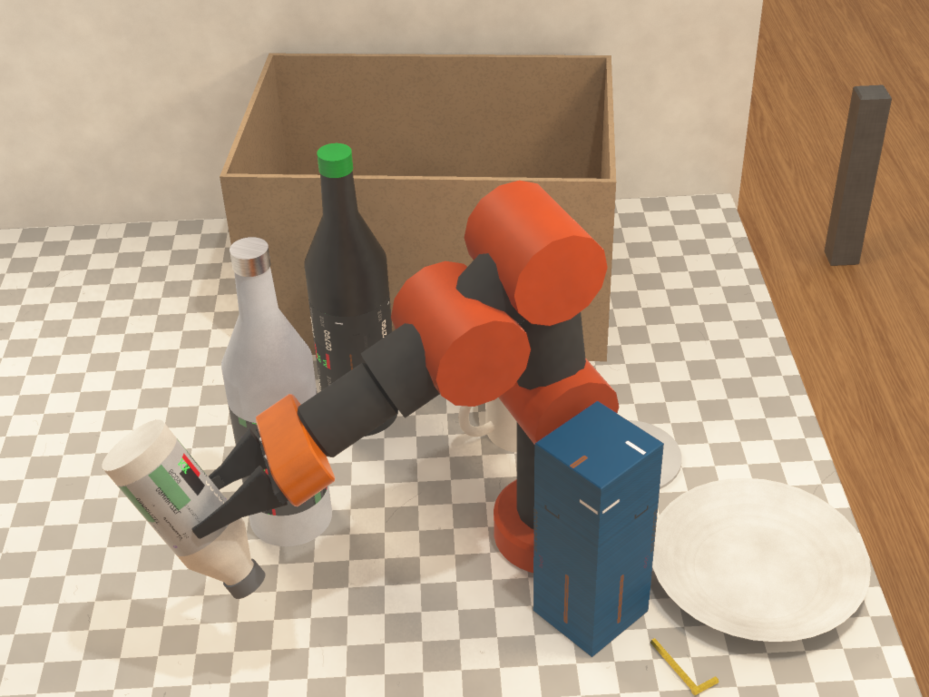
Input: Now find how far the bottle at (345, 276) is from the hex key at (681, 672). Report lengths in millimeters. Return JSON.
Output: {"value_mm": 448}
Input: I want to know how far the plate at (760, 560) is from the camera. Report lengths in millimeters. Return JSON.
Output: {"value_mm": 1157}
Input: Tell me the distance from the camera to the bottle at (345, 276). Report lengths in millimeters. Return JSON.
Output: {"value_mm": 1181}
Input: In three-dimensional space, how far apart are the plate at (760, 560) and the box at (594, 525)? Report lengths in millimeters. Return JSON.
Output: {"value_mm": 238}
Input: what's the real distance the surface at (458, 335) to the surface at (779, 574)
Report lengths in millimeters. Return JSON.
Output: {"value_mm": 402}
